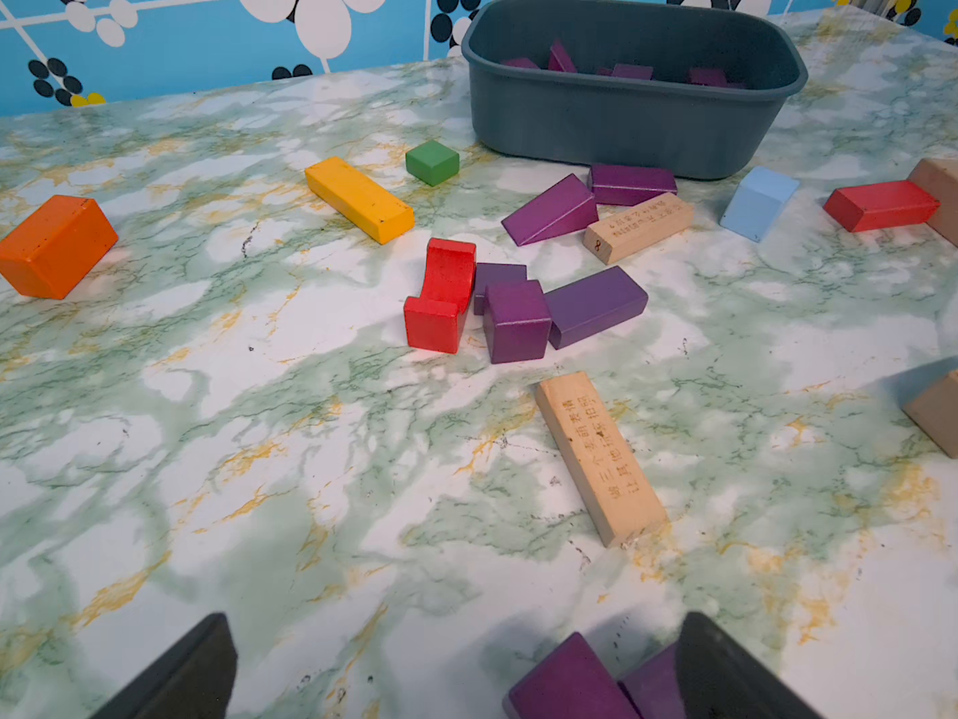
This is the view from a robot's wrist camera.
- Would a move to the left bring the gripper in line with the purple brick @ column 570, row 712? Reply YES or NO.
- NO
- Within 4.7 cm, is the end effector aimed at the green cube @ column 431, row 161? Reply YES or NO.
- NO
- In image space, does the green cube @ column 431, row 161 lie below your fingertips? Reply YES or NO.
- NO
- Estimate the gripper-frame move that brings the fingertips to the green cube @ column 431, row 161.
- left by 0.011 m, up by 0.070 m and forward by 0.315 m
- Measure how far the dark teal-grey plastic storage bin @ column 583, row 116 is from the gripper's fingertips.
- 0.341 m
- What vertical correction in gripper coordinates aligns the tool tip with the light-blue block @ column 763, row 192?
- up by 0.056 m
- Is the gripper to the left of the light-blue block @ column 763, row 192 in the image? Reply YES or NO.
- YES
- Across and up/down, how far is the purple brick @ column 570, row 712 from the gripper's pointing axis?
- right by 0.037 m and down by 0.057 m
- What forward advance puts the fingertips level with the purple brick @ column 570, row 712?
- 0.017 m
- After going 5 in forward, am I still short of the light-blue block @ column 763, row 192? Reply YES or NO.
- YES
